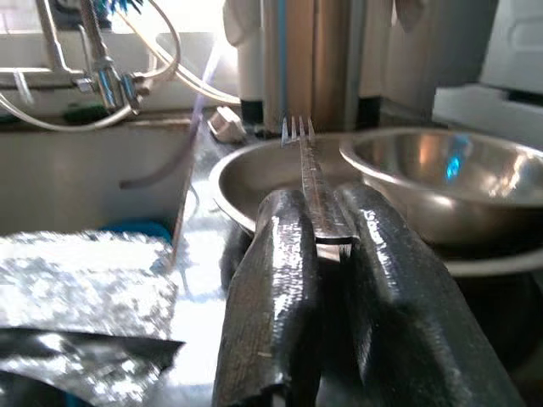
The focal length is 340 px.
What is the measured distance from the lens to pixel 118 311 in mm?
130

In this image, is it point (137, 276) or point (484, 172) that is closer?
point (137, 276)

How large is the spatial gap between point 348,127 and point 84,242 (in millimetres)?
297

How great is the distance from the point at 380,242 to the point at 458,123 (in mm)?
478

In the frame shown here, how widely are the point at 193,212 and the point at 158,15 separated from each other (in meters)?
0.280

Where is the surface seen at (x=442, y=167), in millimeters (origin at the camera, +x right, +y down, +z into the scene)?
(111, -16, 213)

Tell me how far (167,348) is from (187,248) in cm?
7.0

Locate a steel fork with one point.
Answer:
(310, 165)

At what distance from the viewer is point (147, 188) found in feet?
1.852

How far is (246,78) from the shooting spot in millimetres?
439

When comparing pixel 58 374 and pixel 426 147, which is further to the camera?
pixel 426 147

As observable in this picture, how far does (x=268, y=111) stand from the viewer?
372 millimetres

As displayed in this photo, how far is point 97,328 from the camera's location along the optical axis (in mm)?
122

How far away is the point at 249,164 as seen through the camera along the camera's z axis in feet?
0.787

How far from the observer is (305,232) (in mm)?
69

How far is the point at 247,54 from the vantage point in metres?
0.423

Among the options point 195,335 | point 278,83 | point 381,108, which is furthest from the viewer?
point 381,108

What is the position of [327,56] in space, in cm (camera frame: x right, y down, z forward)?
(5.9, -13.9, 34.1)
